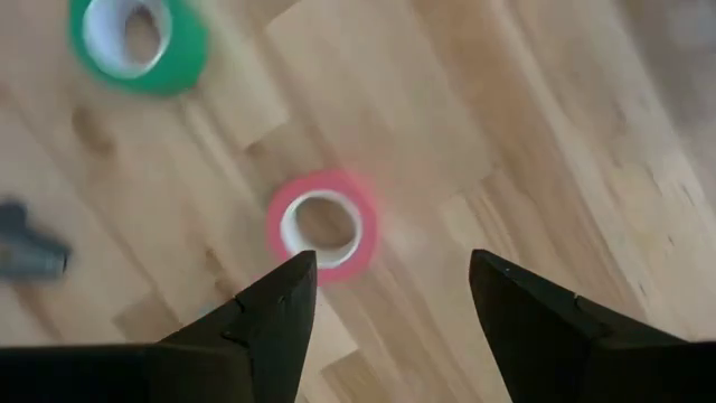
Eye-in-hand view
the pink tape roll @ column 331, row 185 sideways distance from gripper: left by 2.8 centimetres
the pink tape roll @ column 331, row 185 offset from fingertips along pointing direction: 8.7 centimetres
